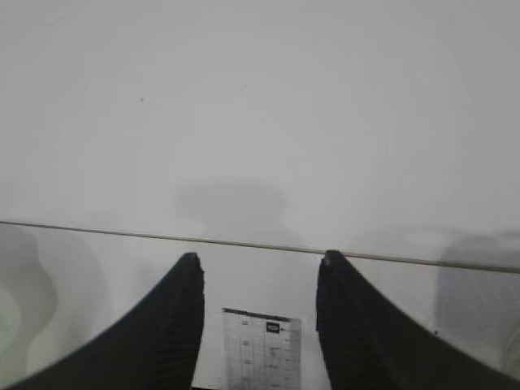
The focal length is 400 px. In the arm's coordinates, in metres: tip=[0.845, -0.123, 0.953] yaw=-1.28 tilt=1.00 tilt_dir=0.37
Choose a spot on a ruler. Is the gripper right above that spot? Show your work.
Ruler: pixel (262, 341)
Where the gripper would land: (286, 358)
Gap right in the picture: about -0.003 m
Gap up in the picture: about -0.015 m (measured in the arm's xy plane; from this camera angle, the point appears above the landing spot)
Picture right, in the arm's axes = (cos(yaw), sin(yaw)) = (cos(-1.28), sin(-1.28)) = (0.287, -0.958)
Picture up, in the arm's axes = (-sin(yaw), cos(yaw)) = (0.958, 0.287)
Move = gap right * picture right + gap up * picture up = -0.003 * (0.287, -0.958) + (-0.015) * (0.958, 0.287) = (-0.015, -0.001) m
Goal = tip + move = (0.845, -0.123) + (-0.015, -0.001) = (0.830, -0.124) m
Distance to move = sqrt((-0.015)^2 + (-0.001)^2) = 0.015 m
Lined up (within 0.02 m)? 0.015 < 0.02, so yes
